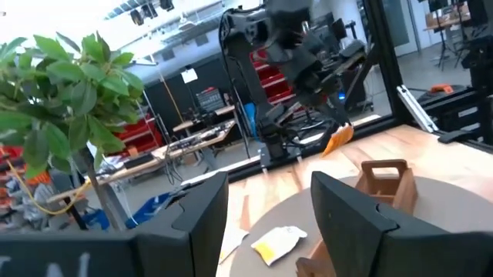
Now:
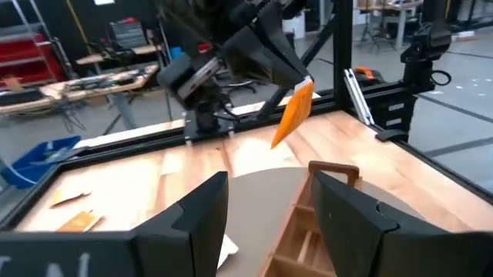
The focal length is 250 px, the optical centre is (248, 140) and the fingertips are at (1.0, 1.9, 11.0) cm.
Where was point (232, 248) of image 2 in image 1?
[300, 233]
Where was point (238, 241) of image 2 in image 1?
[305, 228]
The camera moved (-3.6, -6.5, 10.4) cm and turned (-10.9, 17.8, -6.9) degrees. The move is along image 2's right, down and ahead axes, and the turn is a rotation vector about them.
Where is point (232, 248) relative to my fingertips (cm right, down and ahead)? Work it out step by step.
Same point in image 1: (300, 233)
Lens distortion: small
Without the rotation = (300, 233) rotated by (10.9, -17.8, 6.9) degrees = (213, 182)
Shift in y = 182 - 248 = -66 px
Pixels from centre = 182 - 140 = 42 px
Depth = (focal length * move down - pixels from centre * move ahead) / shift = (250 * (-6.5) - 42 * 10.4) / (-66) = (-1625 - 436.8) / (-66) = -2061.8 / (-66) = 31.2 cm
Right of the camera = (x - centre x) * depth / focal length = (232 - 248) * 31.2 / 250 = -2.0 cm
Down from the camera = (y - centre y) * depth / focal length = (248 - 140) * 31.2 / 250 = 13.5 cm
From the fingertips = (right, down, depth) - fingertips = (-2.0, 13.5, 31.2) - (1.0, 1.9, 11.0) = (-3.0, 11.6, 20.2) cm
Between the fingers? no
